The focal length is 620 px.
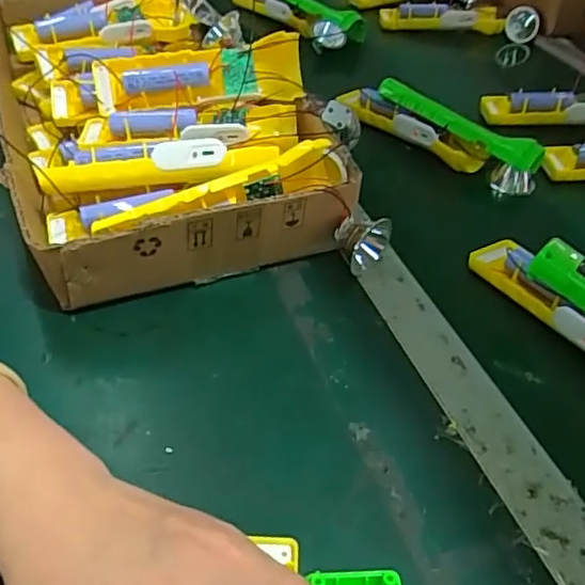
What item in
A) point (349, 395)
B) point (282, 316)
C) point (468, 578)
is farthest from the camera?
point (282, 316)

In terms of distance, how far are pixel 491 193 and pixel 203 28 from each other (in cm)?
33.3

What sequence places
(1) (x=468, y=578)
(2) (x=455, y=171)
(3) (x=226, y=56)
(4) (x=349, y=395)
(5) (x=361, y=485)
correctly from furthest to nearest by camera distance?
(2) (x=455, y=171)
(3) (x=226, y=56)
(4) (x=349, y=395)
(5) (x=361, y=485)
(1) (x=468, y=578)

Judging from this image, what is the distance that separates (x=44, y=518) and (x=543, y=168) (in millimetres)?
513

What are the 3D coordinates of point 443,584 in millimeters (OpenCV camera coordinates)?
(70, 136, 288)

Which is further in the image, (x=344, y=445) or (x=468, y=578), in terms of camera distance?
(x=344, y=445)

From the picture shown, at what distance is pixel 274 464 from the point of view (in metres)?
0.331

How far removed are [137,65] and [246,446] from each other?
308 mm

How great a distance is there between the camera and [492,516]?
0.314m

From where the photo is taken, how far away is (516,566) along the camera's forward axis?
0.296m

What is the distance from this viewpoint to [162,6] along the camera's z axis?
626 mm

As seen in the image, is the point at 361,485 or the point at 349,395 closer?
the point at 361,485

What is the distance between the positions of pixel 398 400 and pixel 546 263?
13.4 centimetres

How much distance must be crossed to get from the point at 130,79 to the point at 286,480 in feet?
1.061

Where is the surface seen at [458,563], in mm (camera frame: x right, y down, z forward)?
(80, 130, 296)

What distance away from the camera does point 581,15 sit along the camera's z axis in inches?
31.67

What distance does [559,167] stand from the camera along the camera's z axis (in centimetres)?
56.4

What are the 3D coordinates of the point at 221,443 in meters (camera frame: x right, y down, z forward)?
(-0.039, 0.083, 0.337)

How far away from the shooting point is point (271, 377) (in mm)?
372

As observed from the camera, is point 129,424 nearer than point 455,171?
Yes

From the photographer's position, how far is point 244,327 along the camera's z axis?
0.400 meters

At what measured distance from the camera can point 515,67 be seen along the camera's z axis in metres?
0.861

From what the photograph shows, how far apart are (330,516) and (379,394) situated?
0.277ft
